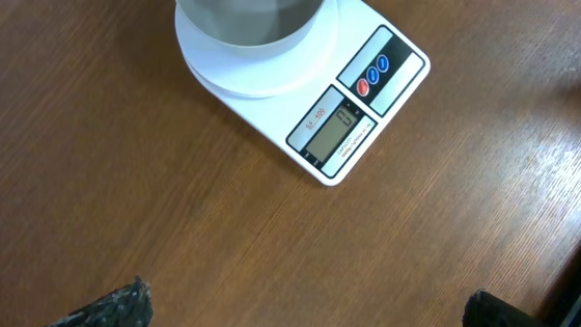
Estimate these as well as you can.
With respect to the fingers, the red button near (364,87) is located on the right.
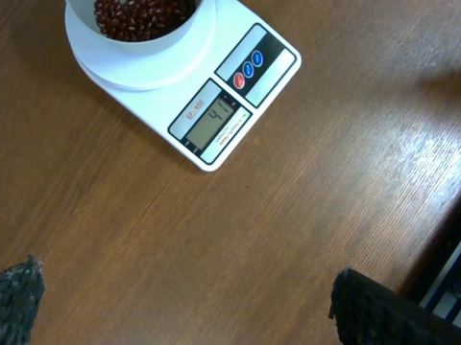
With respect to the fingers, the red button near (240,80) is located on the right.
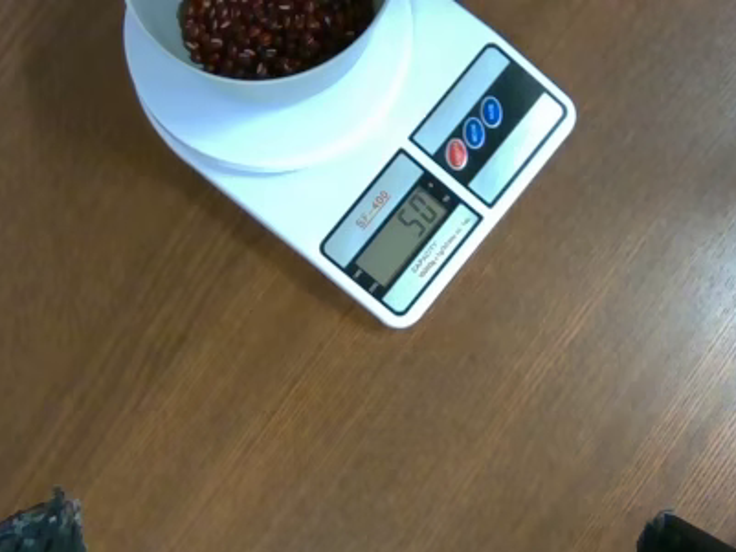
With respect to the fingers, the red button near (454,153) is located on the right.
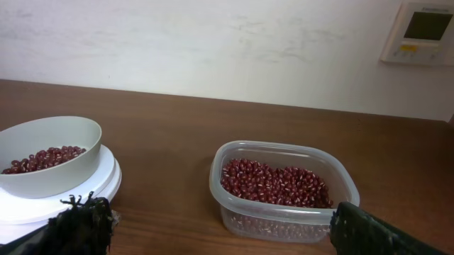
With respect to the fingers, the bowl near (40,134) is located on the left.
